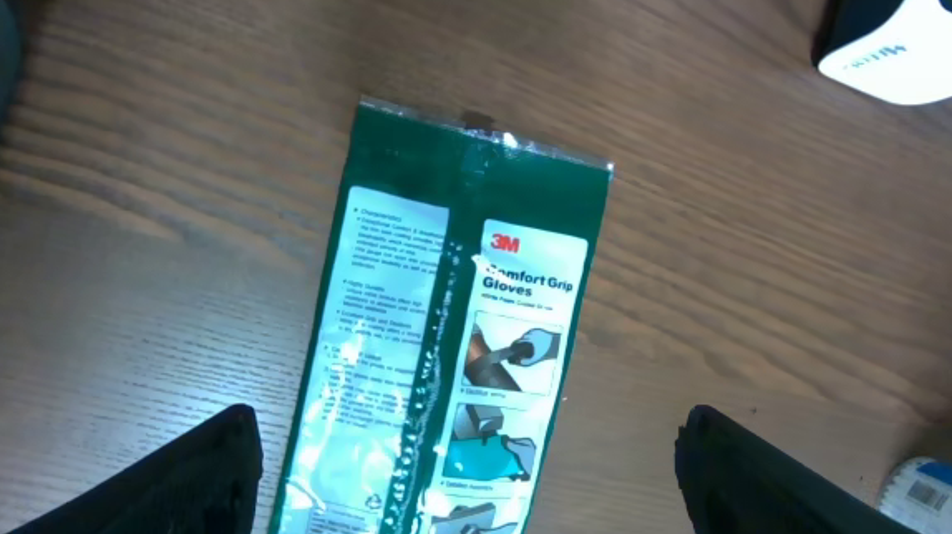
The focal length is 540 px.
- What's the fingertip-to-target distance if the target is the mint-green packet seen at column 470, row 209? Roughly is fine.
- around 19 centimetres
- teleop check: sideways distance from claw to the barcode? Roughly is fine.
- 30 centimetres to the right
- Still short of the barcode after the jaws advance 8 centimetres straight ahead?
- yes
- Self-check: in my camera frame, up or down to aim at the barcode?
- down
